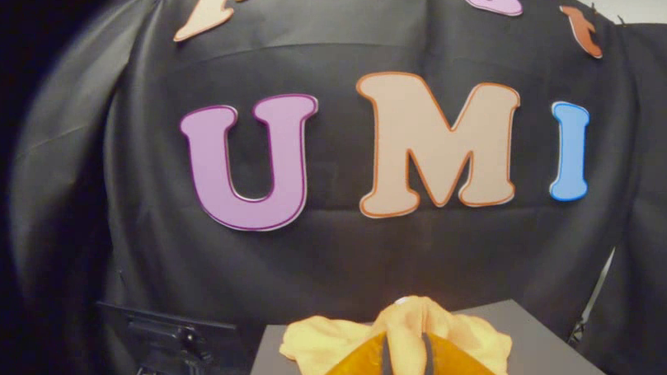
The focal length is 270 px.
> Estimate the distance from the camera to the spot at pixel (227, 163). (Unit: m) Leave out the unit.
0.516
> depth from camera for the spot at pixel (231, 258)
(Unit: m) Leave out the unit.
0.561
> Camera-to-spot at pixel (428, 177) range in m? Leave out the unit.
0.461
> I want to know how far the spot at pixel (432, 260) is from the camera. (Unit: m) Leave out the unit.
0.514
